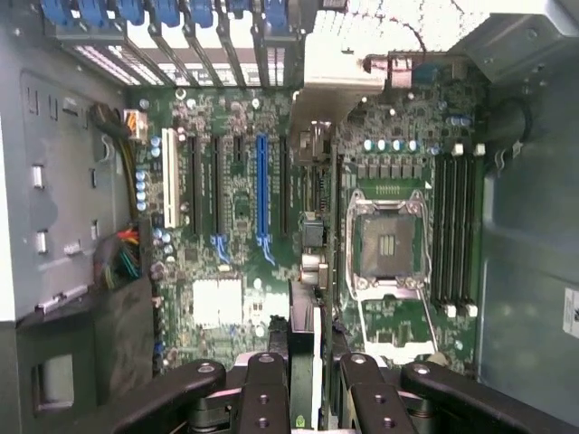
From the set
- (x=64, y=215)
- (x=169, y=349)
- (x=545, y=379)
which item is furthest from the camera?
(x=169, y=349)

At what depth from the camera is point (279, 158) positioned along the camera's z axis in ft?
1.062

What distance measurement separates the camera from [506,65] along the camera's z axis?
0.816 ft

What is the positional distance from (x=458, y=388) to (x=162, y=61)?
26.2 centimetres

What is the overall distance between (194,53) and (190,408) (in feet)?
0.736

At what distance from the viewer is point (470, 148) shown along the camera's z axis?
31.7 centimetres

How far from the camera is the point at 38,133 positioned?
0.675 ft

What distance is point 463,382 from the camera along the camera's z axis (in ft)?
0.304

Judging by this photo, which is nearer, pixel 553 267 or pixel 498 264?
pixel 553 267

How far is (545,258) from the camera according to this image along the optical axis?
25.6 cm

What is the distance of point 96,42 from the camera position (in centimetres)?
21.4

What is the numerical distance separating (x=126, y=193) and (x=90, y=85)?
95 mm

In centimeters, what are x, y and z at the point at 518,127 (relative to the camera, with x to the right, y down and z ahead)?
(18.5, -7.5, 28.3)

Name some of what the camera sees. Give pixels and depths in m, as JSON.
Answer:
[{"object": "open CPU socket", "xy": [386, 241], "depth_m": 0.333}, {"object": "motherboard", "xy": [236, 209], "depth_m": 0.328}, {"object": "gpu", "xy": [306, 316], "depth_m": 0.136}]

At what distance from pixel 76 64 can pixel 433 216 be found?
314mm

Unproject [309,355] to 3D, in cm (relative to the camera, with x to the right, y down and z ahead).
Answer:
(0.8, 4.9, 12.8)

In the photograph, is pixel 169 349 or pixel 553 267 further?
pixel 169 349

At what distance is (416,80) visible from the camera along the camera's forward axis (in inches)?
12.50
